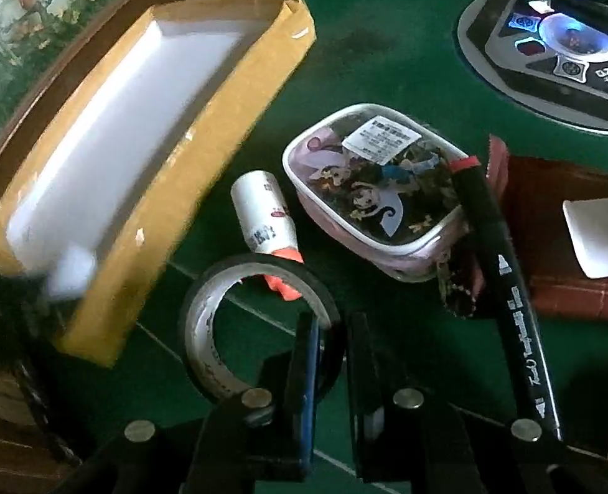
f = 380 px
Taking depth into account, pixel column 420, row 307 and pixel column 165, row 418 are 155 mm apart.
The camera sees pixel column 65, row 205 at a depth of 333 mm.
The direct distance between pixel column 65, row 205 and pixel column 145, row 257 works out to 180 mm.
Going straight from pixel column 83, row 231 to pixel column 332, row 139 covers 239 mm.
